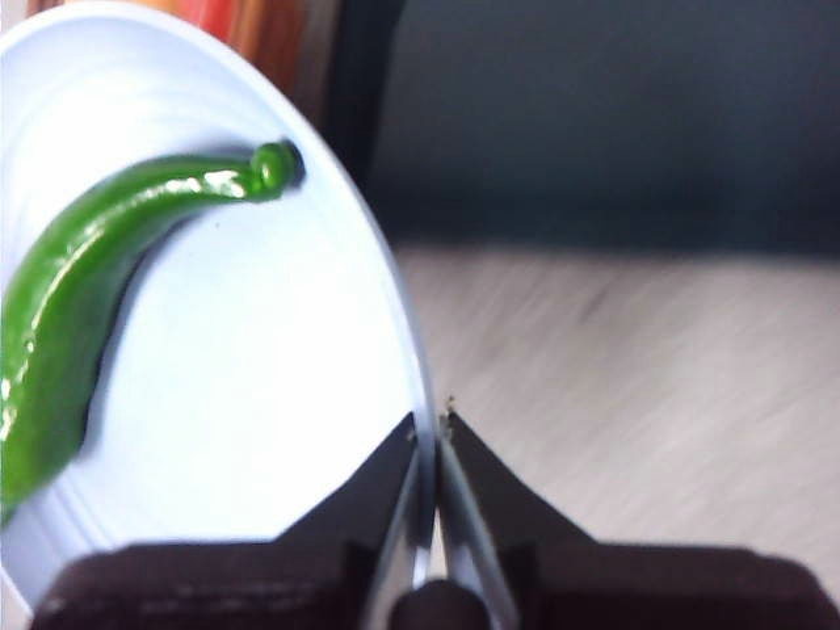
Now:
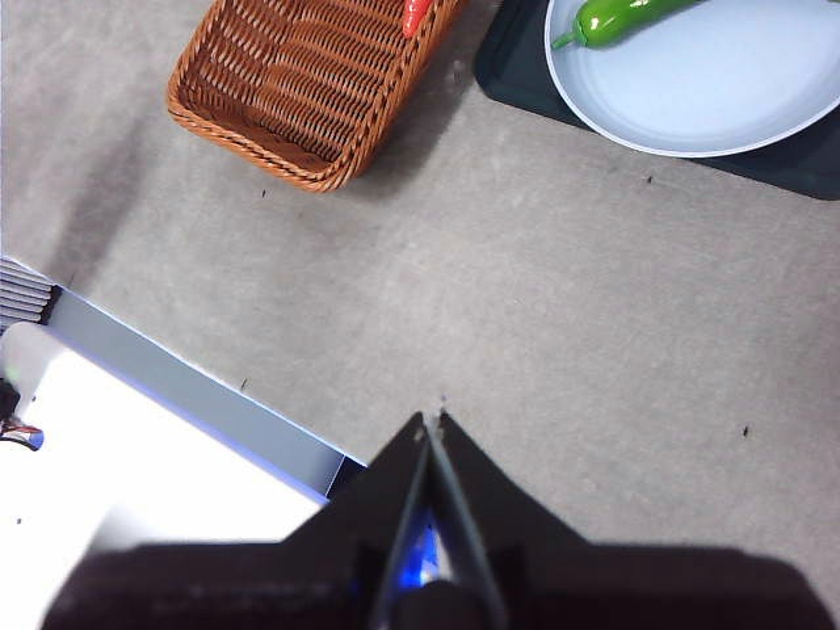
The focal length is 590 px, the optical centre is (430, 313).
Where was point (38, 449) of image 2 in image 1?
out of view
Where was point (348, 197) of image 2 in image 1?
hidden
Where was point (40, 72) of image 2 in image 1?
out of view
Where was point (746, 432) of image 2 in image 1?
out of view
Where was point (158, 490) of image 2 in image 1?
out of view
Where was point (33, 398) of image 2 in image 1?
out of view
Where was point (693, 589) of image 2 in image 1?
on the gripper
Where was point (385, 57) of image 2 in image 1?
hidden
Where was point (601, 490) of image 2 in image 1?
out of view
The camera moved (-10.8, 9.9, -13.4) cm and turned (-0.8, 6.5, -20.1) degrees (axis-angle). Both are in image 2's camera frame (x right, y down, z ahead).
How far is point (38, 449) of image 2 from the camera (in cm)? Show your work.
Same point in image 1: out of view, so can't triangulate
Estimated depth ≈ 51.9 cm
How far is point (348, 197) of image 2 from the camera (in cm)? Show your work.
Same point in image 1: hidden, so can't triangulate
Estimated depth ≈ 46.3 cm
